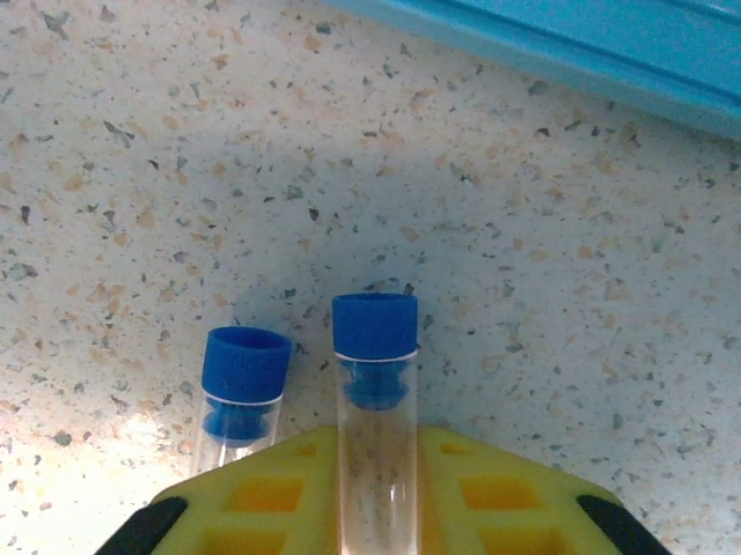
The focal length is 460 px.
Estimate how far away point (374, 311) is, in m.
0.080
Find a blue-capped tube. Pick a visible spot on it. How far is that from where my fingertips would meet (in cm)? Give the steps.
Where the fingertips would meet: at (378, 450), depth ≈ 9.3 cm
Blue-capped tube: at (374, 324), depth ≈ 8.0 cm
Forward = object depth - fingertip depth = 8.0 - 9.3 = -1.3 cm
Right of the fingertips ≈ -0.1 cm
Down from the fingertips ≈ -2.7 cm
Distance = sqrt(forward^2 + right^2 + down^2) = sqrt((-1.3)^2 + (-0.1)^2 + (-2.7)^2) = 3.0 cm
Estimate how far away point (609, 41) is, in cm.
7.9
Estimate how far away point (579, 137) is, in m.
0.086
